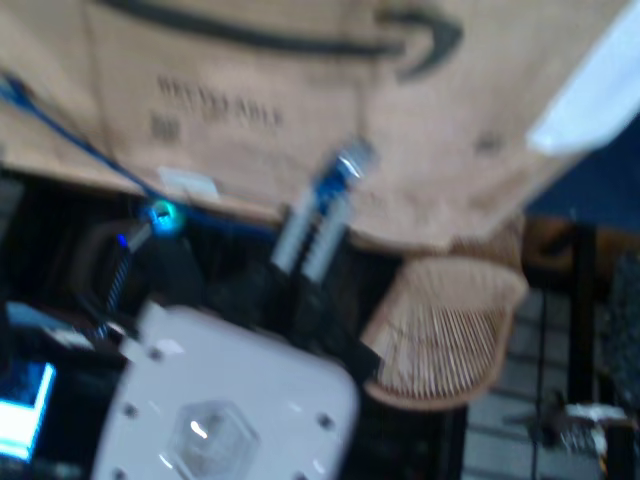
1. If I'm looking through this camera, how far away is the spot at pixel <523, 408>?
2388 millimetres
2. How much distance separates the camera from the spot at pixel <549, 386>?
2401 millimetres
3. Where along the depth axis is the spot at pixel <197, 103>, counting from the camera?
472 millimetres
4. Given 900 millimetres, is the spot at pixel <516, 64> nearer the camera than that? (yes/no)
yes
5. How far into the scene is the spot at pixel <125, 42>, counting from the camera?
420 millimetres
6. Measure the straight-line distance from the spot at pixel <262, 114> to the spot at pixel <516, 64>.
189 millimetres
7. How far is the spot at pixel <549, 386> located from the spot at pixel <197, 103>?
2272 millimetres
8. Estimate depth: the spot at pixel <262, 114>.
469 millimetres
